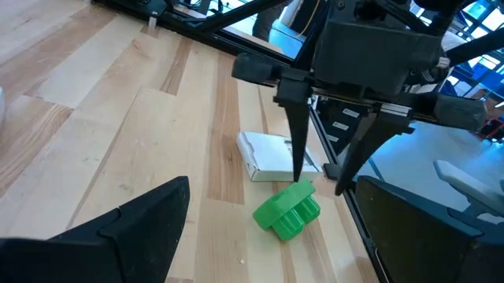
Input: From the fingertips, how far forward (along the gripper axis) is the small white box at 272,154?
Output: 6.9 inches
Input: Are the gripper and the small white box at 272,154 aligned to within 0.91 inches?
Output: no
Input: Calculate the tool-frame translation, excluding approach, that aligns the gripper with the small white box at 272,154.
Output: right 0.4 inches; down 2.2 inches
